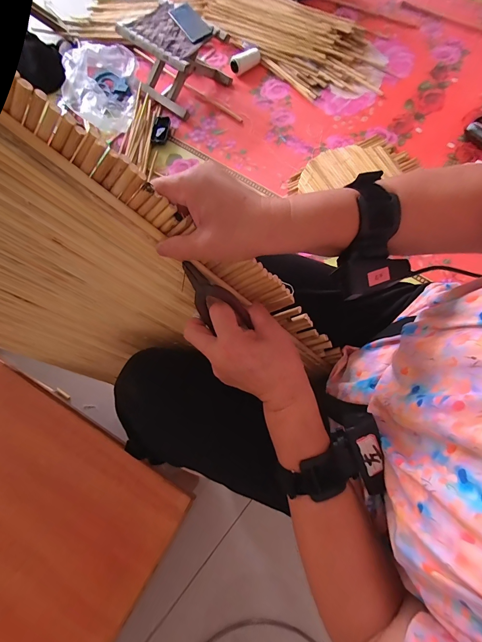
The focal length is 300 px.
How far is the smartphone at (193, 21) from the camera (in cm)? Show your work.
Opposite edges: (177, 5), (205, 40)
Physical size parallel to the image plane ≈ 13.6 cm
Size in the image = √((205 − 177)² + (40 − 5)²) = 45 px
Depth = focal length × physical size ÷ size in the image = 300 × 13.6 ÷ 45 = 90.7 cm
